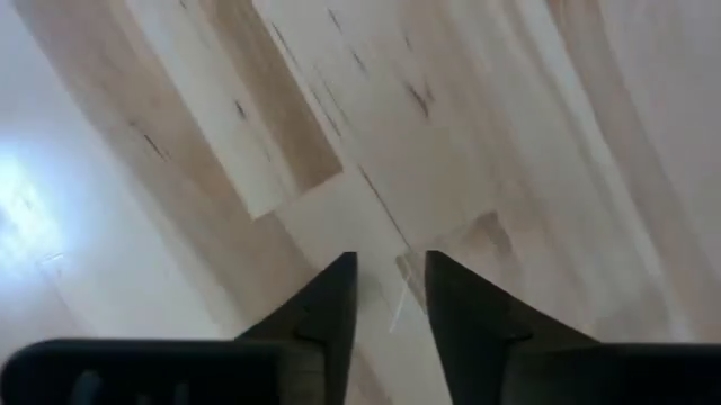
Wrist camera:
Work out which of the spot at (x=464, y=56) and the spot at (x=58, y=227) is closer to the camera.
spot at (x=464, y=56)
How far is the spot at (x=412, y=88) from me, looking through this camera (cm)? A rough figure will do. Number only.
13
Need depth of the spot at (x=643, y=198) from the camera. Measure in cm. A rough figure will do. Number only.
13
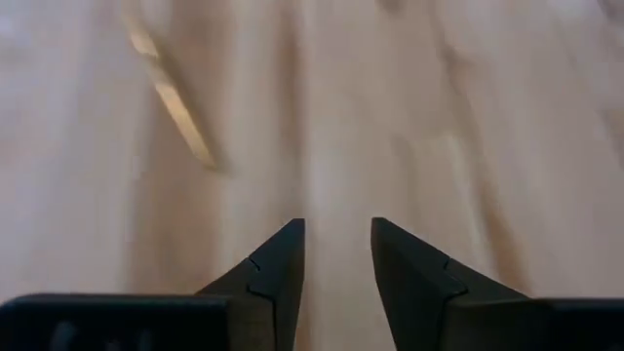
Work out which of the spot at (x=35, y=280) and the spot at (x=271, y=313) is closer to the camera.
spot at (x=271, y=313)
How far is the spot at (x=38, y=329) from me, looking through this camera (cm)? A rough figure will do. Number only.
3
Need depth of the spot at (x=165, y=136) from the camera. Measure in cm. A rough figure will do. Number only.
17
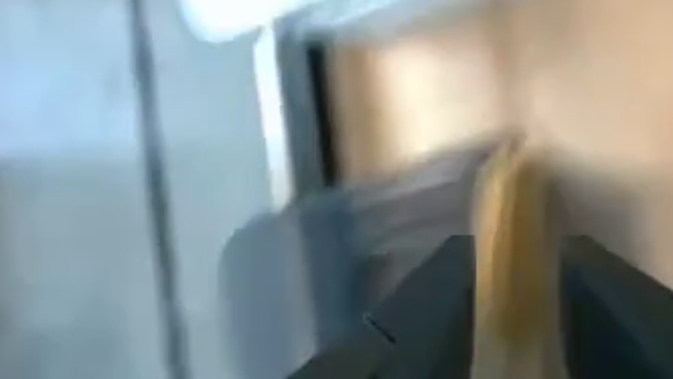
Work out which of the spot at (x=408, y=361) and the spot at (x=592, y=90) is closer to the camera.
spot at (x=408, y=361)
How far is the spot at (x=128, y=315) from me, looking through this camera (cm)? A rough figure will do. Number only.
198
Need depth of the spot at (x=471, y=126) from the camera. Measure in cm. A rough figure will do. Number only.
27
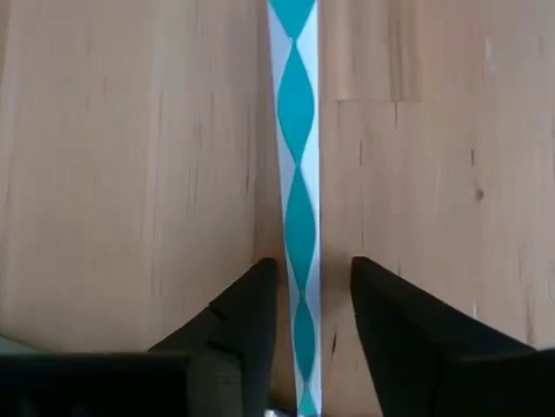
Work out which of the spot at (x=414, y=368) and the spot at (x=290, y=326) is closer to the camera.
spot at (x=414, y=368)
How far is the spot at (x=465, y=183) from me, looking through this camera (cm)? A rough figure will do. Number only.
10
Need depth of the spot at (x=355, y=78) from the camera. Measure in cm. A rough figure will do. Number only.
11
